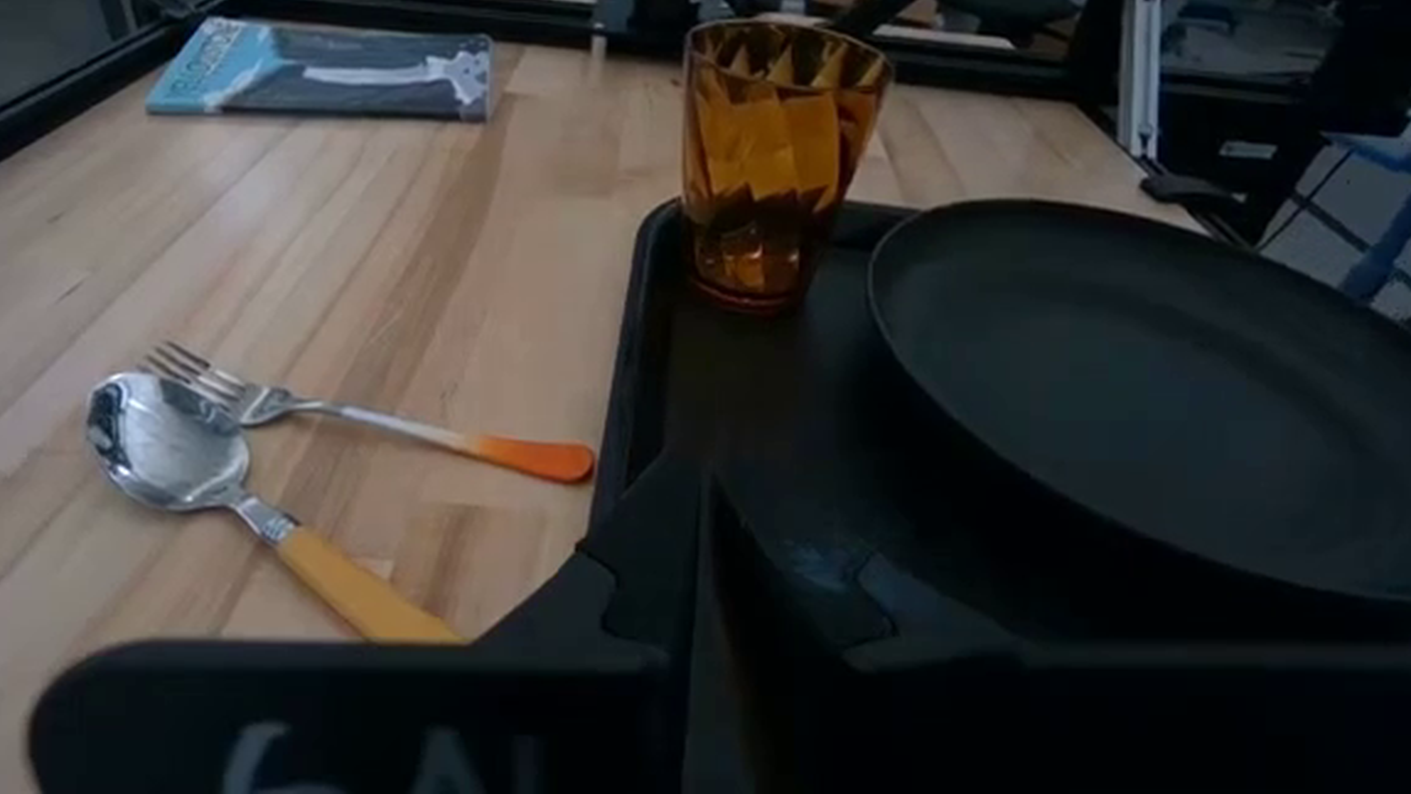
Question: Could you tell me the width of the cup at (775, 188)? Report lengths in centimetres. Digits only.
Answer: 7.3

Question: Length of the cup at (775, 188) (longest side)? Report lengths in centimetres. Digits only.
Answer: 13.2

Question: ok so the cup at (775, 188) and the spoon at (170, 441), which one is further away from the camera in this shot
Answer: cup

